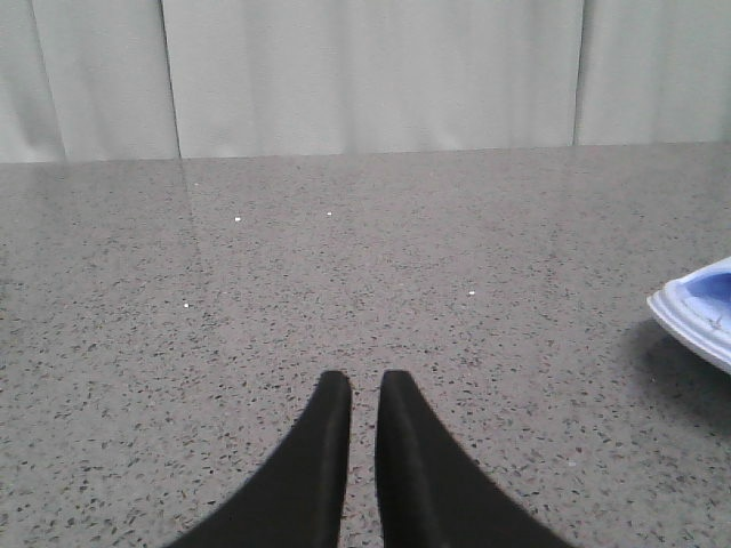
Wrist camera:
For the point at (112, 93) and the point at (230, 359), whose distance to the camera is larger?
Answer: The point at (112, 93)
For the point at (685, 244) and the point at (364, 147), whose distance to the camera is larger?
Answer: The point at (364, 147)
For the point at (189, 271) and the point at (337, 163), whose distance to the camera is larger?
Answer: The point at (337, 163)
